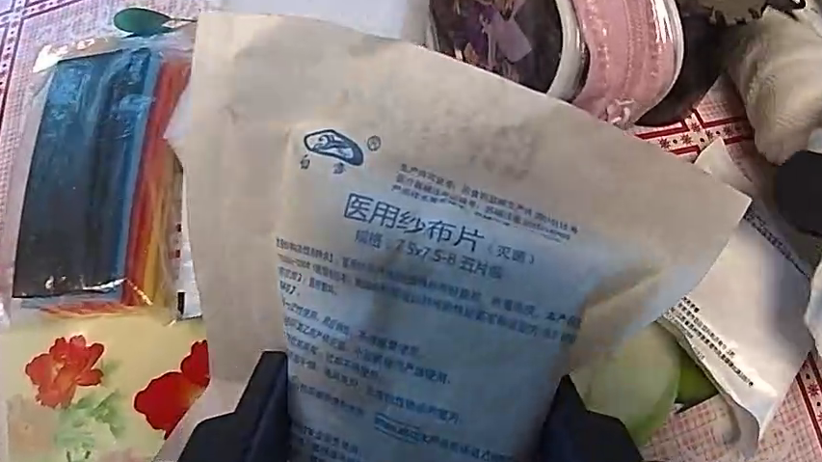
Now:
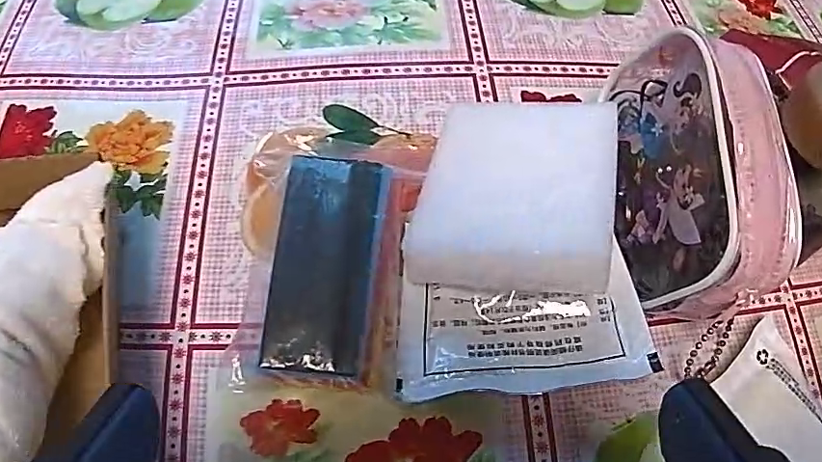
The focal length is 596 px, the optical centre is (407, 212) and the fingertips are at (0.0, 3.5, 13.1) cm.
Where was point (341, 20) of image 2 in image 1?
out of view
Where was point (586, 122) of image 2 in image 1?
out of view
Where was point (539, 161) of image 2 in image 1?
[314, 1]
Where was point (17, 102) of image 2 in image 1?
out of view
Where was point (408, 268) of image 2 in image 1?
[183, 160]
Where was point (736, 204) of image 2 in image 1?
out of view
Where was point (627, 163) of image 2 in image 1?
out of view
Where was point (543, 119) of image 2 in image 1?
out of view
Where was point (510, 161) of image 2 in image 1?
[281, 9]
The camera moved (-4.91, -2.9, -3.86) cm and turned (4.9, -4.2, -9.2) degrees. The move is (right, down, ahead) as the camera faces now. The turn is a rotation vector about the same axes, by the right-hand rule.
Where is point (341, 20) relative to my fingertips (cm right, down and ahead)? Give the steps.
In image 1: out of view, so can't triangulate
Depth by eye: about 28.2 cm
Right of the camera: about -3.3 cm
Down from the camera: about -9.5 cm
From the fingertips = (right, down, depth) - fingertips = (-3.3, -9.5, 28.2) - (0.0, 3.5, 13.1) = (-3.3, -13.0, 15.1) cm
Would the fingertips close on that exact spot? no
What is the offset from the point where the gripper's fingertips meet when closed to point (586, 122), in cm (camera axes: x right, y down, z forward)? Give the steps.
In image 1: out of view, so can't triangulate
Depth by eye: about 20.9 cm
Right of the camera: about 6.5 cm
Down from the camera: about -3.3 cm
From the fingertips = (right, down, depth) - fingertips = (6.5, -3.3, 20.9) - (0.0, 3.5, 13.1) = (6.5, -6.8, 7.8) cm
Would the fingertips close on that exact spot? no
